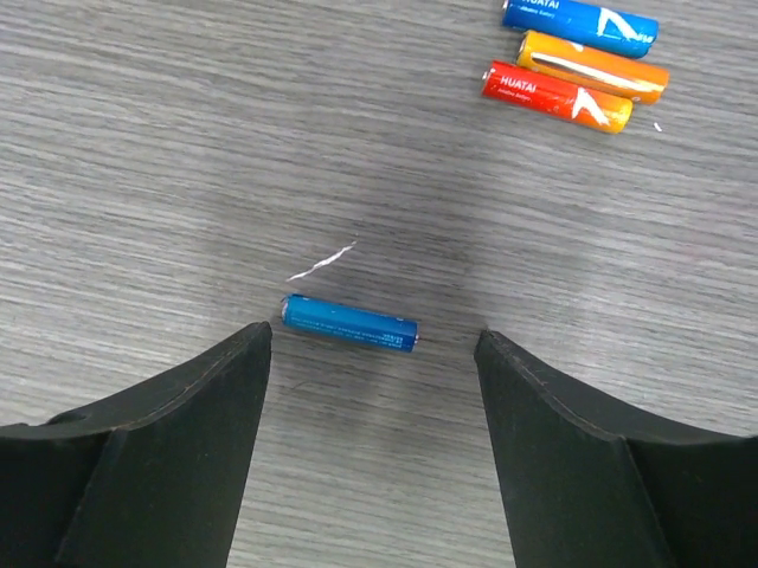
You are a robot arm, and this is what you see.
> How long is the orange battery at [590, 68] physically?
4 cm.
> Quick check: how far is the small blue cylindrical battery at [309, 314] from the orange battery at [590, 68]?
11 cm.
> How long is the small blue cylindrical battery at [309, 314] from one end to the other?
4 cm.
